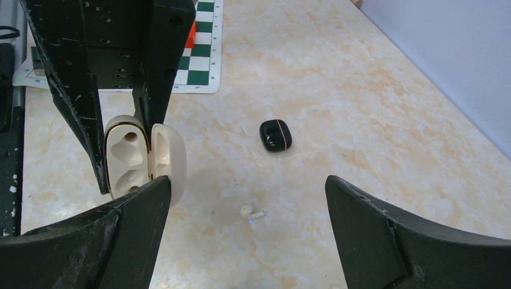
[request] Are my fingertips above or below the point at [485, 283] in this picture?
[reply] above
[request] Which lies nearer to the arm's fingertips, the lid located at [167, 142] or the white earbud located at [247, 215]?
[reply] lid
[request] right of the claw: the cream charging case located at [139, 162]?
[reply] no
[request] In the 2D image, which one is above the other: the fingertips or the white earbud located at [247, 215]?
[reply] the fingertips
